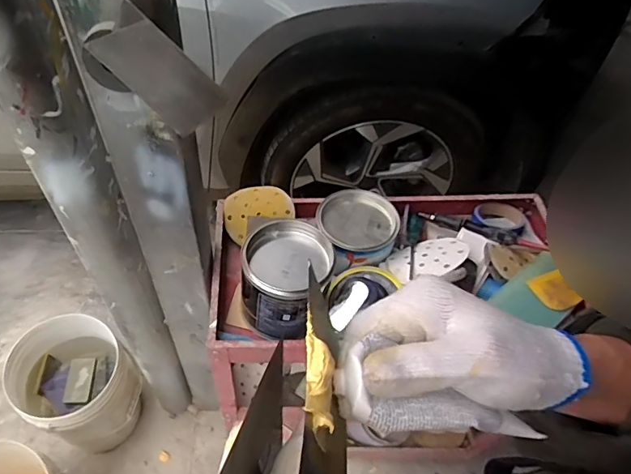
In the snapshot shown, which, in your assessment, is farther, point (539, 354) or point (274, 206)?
point (274, 206)

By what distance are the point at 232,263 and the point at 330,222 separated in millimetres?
206

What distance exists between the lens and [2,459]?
3.891 feet

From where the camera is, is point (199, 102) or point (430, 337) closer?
point (430, 337)

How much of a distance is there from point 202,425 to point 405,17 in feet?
3.903

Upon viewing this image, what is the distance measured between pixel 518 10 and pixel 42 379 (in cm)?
150.3

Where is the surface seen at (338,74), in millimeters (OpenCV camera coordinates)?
(46, -394, 1195)

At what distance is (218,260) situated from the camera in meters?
0.855

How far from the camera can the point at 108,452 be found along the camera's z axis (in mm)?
1323

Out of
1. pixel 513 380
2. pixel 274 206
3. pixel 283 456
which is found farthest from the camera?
pixel 274 206

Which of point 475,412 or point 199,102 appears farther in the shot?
point 199,102

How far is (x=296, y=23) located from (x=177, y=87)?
0.701 meters

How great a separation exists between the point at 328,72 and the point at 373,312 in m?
1.013

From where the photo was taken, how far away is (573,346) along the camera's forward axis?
0.286 metres

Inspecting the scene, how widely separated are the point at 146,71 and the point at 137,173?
0.171 m

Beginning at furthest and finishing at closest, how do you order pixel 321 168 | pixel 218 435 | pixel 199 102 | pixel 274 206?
pixel 321 168 > pixel 218 435 > pixel 274 206 > pixel 199 102

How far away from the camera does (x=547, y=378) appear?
0.255 m

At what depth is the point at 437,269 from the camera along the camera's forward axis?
2.710 ft

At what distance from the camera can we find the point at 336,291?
86.5 cm

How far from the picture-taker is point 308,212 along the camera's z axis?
0.967 meters

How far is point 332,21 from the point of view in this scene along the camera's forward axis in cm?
110.6

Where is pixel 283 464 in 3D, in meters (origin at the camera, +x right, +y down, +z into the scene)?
(-0.015, 0.100, 0.198)

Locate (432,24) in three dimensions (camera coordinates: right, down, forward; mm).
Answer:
(252, -476, 1156)
